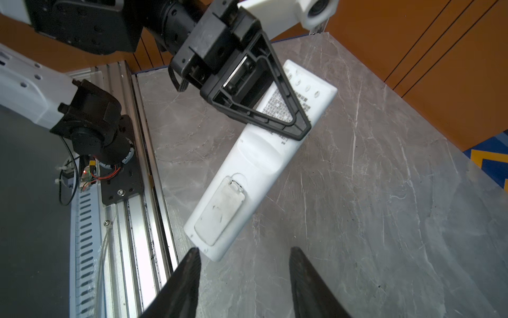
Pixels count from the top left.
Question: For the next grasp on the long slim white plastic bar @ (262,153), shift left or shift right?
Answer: right

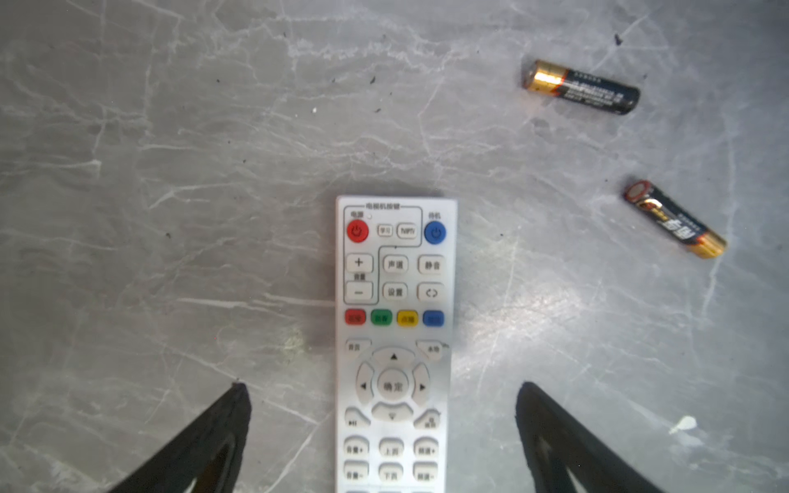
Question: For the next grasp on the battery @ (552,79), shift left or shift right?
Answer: right

